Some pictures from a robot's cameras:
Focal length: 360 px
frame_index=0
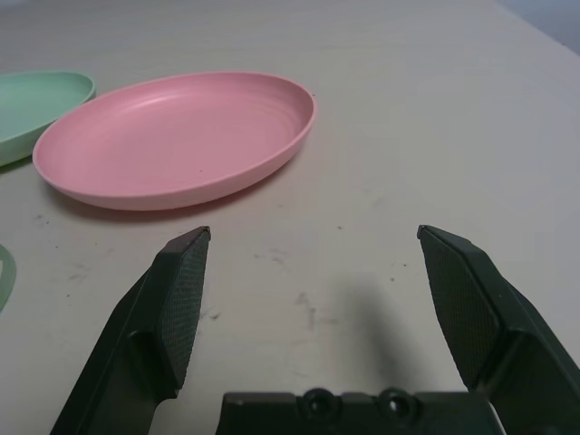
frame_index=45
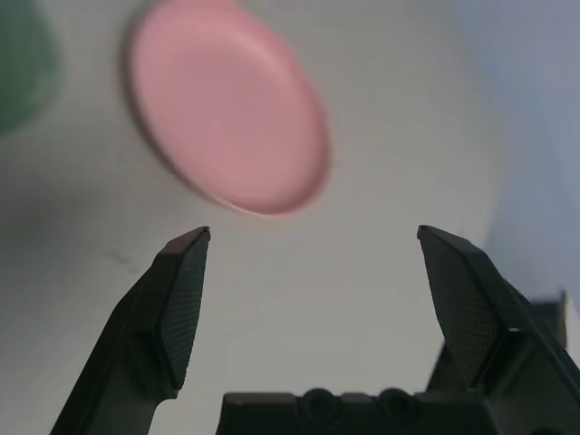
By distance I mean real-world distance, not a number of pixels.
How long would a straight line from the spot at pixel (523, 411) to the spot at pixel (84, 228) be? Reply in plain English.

That's roughly 21.8 cm.

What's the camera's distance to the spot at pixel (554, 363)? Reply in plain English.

Its depth is about 6.8 cm.

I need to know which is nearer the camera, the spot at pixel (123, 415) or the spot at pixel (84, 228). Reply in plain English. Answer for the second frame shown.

The nearer one is the spot at pixel (123, 415).

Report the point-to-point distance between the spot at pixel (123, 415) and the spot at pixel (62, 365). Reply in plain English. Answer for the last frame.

The distance is about 14.7 cm.

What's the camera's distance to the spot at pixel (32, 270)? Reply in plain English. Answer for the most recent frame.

Approximately 18.7 cm.

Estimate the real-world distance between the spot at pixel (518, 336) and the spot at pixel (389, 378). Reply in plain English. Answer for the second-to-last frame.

Looks like 6.8 cm.

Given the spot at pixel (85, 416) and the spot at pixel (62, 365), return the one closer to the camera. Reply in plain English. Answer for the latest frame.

Closer: the spot at pixel (85, 416)

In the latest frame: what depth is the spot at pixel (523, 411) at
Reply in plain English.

Looks like 7.4 cm.

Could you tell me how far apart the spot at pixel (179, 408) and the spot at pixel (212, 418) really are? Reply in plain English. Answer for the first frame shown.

Somewhere around 1.3 cm.

